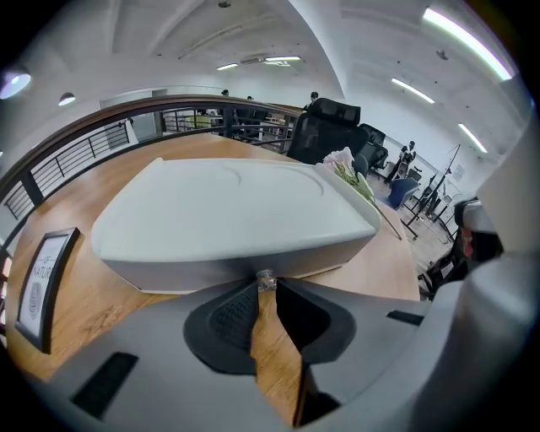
If I drew a straight line from the small metal knob near (266, 278) to the box near (228, 211), how long would it be? Answer in centimeters. 6.9 centimetres
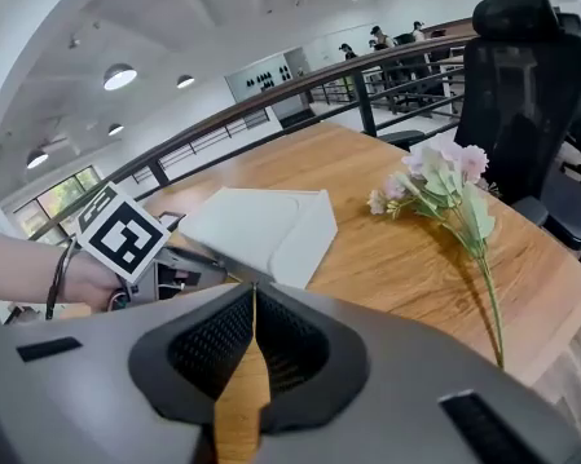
If I drew a straight line from the point at (322, 149) to the box near (264, 228), how long would it be? Answer in centimeters. 43.8 centimetres
